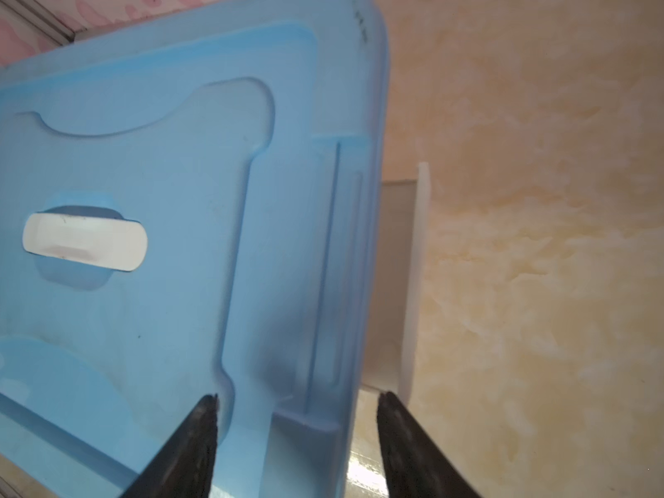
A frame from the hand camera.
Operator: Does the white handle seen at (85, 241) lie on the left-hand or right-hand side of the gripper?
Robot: Left, no doubt.
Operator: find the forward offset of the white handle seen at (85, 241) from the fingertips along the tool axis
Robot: Around 8.4 cm to go.
